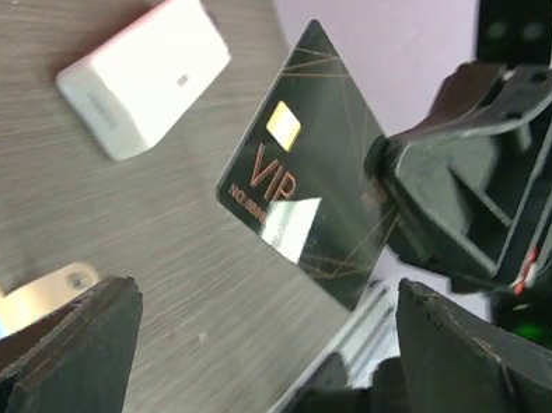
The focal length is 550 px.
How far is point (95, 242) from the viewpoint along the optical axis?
0.38m

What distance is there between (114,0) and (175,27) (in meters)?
0.06

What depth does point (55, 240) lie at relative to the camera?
35.0cm

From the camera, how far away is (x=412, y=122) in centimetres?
72.9

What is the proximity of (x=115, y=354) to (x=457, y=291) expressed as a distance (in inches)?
6.65

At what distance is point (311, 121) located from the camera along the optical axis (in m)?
0.15

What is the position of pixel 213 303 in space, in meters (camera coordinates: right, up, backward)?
(-0.053, -0.082, -0.467)

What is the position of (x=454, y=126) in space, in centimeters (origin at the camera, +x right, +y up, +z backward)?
(6.9, 3.1, -21.4)

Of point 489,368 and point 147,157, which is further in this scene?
point 147,157

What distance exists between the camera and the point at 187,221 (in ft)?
1.53

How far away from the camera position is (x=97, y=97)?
0.38 metres

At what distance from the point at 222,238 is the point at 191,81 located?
14.3 centimetres

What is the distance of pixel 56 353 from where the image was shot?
96 millimetres

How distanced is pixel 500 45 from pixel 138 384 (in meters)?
0.31

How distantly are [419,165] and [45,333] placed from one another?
128 millimetres

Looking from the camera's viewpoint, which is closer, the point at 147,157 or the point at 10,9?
the point at 10,9

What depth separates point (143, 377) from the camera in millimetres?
381

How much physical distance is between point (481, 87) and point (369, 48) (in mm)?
504

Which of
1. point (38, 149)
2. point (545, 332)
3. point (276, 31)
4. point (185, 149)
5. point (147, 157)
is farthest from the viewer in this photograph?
point (276, 31)

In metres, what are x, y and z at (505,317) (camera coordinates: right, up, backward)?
(0.141, -0.068, -0.333)

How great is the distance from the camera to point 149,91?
15.64 inches

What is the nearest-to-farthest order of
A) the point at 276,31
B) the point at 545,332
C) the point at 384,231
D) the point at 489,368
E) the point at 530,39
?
the point at 489,368 → the point at 384,231 → the point at 530,39 → the point at 545,332 → the point at 276,31

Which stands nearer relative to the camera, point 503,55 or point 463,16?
point 503,55
